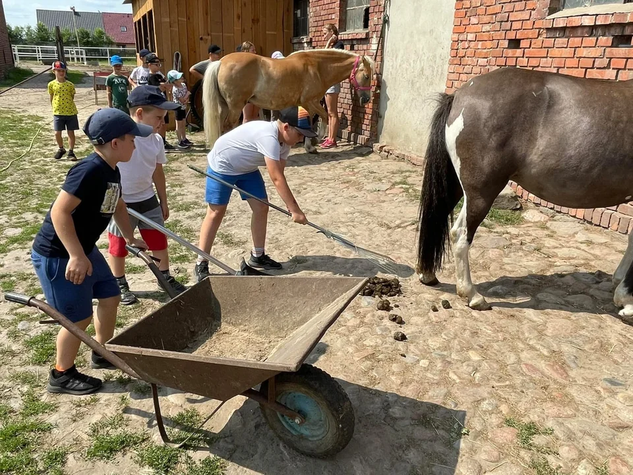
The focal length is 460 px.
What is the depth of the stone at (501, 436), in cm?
243.4
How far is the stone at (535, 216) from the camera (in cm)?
561.7
